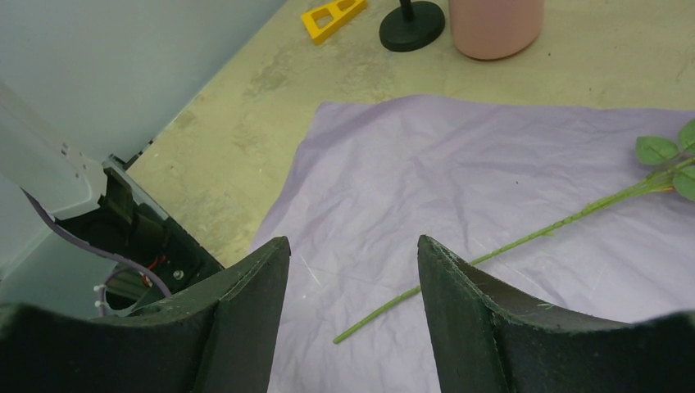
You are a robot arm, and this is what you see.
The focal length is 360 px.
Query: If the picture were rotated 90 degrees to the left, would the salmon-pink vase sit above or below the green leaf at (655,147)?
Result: below
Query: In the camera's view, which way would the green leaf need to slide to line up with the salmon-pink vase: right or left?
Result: left
